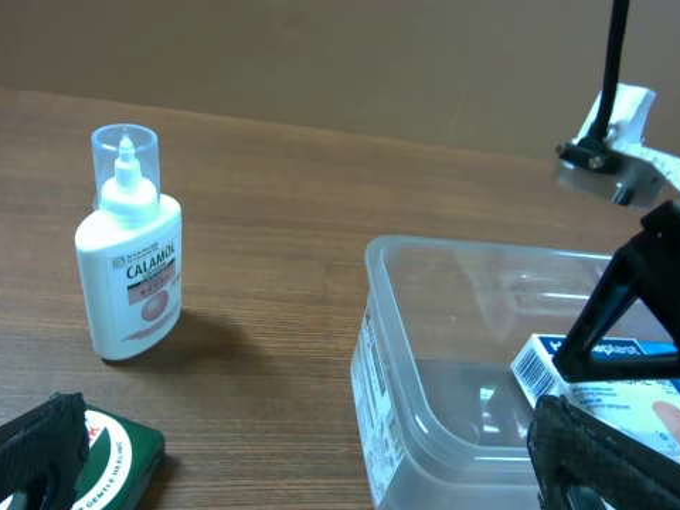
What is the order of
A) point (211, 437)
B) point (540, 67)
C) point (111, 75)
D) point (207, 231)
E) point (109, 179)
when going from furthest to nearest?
point (540, 67) → point (111, 75) → point (207, 231) → point (211, 437) → point (109, 179)

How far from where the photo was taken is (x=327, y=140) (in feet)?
1.875

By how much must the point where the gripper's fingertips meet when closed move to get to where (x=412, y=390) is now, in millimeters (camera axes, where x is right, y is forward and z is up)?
(35, 87, -19)

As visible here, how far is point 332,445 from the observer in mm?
260

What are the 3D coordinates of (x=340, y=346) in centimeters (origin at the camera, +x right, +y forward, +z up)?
(0.0, 32.0, -6.3)

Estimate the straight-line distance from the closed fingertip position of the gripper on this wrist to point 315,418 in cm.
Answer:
18.7

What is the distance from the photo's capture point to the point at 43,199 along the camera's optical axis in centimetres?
37.7

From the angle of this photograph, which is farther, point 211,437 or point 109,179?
point 211,437

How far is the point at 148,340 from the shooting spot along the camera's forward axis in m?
0.274

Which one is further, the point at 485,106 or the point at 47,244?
the point at 485,106

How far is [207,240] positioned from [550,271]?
25.6cm

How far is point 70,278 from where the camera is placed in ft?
1.036

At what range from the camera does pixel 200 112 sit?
56.8 centimetres

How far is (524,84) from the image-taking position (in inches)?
23.16

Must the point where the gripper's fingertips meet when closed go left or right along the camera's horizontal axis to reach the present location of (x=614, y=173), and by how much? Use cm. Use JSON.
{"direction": "right", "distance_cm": 13.9}

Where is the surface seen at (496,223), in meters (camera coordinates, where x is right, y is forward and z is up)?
(0.165, 0.497, 0.034)

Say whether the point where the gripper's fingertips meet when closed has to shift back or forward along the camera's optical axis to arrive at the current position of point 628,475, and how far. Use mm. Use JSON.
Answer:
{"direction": "back", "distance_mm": 26}

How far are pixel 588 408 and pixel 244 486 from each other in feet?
0.645

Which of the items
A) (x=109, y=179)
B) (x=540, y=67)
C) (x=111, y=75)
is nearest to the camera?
(x=109, y=179)

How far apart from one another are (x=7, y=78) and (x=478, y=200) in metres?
0.568

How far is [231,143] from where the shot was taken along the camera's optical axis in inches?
20.47

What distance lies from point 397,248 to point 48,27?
0.496 meters

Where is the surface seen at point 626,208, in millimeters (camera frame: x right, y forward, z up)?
(352, 585, 57)

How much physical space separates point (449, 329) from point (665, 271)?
0.135 meters

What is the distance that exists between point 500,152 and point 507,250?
0.418 m

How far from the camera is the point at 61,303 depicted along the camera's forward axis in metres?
0.296

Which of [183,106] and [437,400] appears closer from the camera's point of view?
[437,400]
